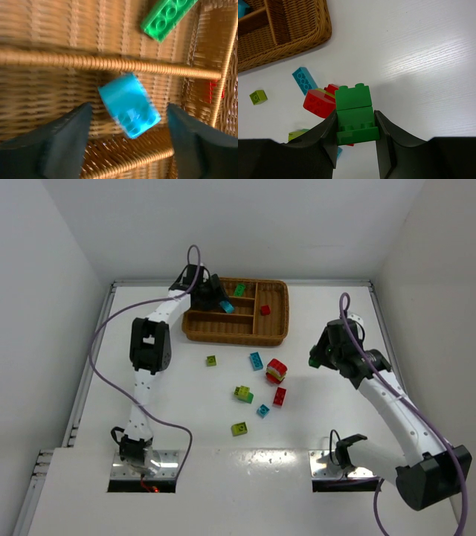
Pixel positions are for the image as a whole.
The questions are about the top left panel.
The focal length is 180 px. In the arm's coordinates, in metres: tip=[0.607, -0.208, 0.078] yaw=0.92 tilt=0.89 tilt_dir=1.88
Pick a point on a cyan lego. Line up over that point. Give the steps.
Cyan lego: at (129, 106)
Where the gripper would land: (125, 104)
Gap right in the image ~ 0.003 m
Gap up in the image ~ -0.001 m
Image right, in the arm's axes = (cos(yaw), sin(yaw)) = (cos(0.92), sin(0.92)) = (0.606, 0.796)
Image up, in the arm's axes = (-sin(yaw), cos(yaw)) = (-0.796, 0.606)
Move = gap right * image right + gap up * image up = 0.003 * (0.606, 0.796) + (-0.001) * (-0.796, 0.606) = (0.003, 0.002) m
Target = tip + move = (0.607, -0.208) + (0.003, 0.002) = (0.610, -0.206) m
Length of the move = sqrt(0.003**2 + 0.002**2) = 0.004 m
Lined up before the move (within 0.02 m)? 0.004 < 0.02, so yes
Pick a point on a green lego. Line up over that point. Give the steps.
Green lego: at (170, 7)
Where the gripper would land: (125, 104)
Gap right in the image ~ 0.061 m
Gap up in the image ~ 0.087 m
Image right, in the arm's axes = (cos(yaw), sin(yaw)) = (cos(0.92), sin(0.92)) = (0.606, 0.796)
Image up, in the arm's axes = (-sin(yaw), cos(yaw)) = (-0.796, 0.606)
Move = gap right * image right + gap up * image up = 0.061 * (0.606, 0.796) + 0.087 * (-0.796, 0.606) = (-0.032, 0.101) m
Target = tip + move = (0.607, -0.208) + (-0.032, 0.101) = (0.575, -0.107) m
Length of the move = sqrt((-0.032)**2 + 0.101**2) = 0.106 m
Lined up before the move (within 0.02 m)? 0.106 >= 0.02, so no
